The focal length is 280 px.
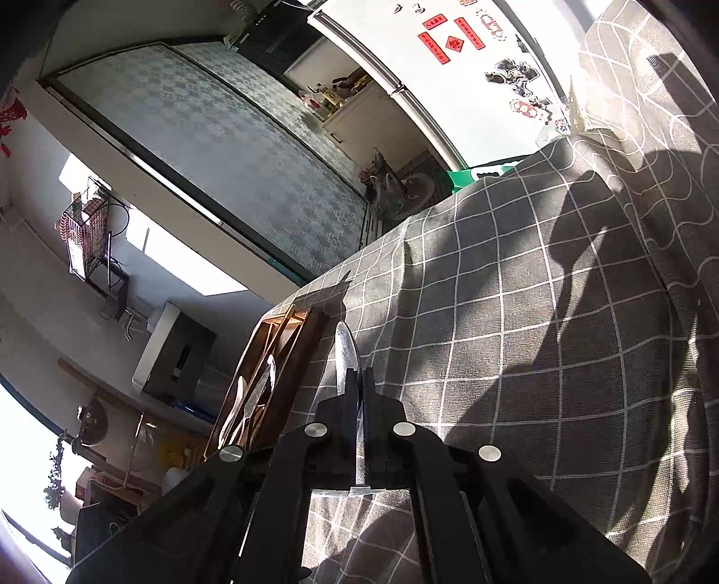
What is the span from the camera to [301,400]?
30.5cm

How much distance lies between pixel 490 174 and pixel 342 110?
4.985 feet

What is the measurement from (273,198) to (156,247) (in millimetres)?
583

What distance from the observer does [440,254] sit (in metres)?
0.27

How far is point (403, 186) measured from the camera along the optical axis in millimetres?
1791

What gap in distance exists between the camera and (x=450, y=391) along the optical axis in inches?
7.04

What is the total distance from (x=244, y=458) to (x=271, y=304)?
2.720 feet

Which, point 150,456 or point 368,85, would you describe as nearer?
point 150,456

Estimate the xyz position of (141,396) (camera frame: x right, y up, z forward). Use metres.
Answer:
(-1.050, -0.457, 0.971)

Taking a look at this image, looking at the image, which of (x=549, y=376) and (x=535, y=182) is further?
(x=535, y=182)

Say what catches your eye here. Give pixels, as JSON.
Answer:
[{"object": "bowl", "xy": [346, 355]}]

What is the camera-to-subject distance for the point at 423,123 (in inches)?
23.55

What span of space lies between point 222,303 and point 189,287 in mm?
139

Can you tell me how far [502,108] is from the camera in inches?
20.17

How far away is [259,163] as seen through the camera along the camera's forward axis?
3.739ft

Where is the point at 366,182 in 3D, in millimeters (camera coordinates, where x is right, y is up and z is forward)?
(50, 830, 1777)

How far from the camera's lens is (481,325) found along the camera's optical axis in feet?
0.63
